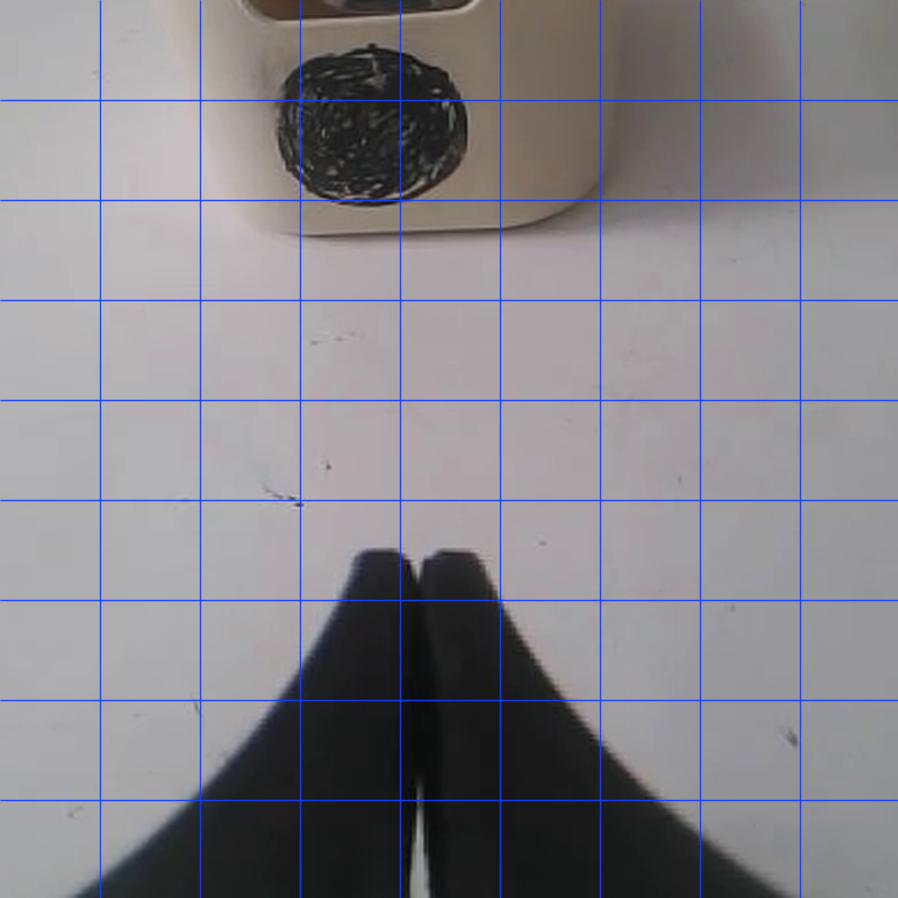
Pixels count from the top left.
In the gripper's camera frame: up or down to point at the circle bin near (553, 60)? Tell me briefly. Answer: Should be up.
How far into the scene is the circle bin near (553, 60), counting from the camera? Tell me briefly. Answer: Roughly 37.7 centimeters from the viewpoint.
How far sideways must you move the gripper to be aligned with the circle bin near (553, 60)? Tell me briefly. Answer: 4.9 centimeters right, approximately.
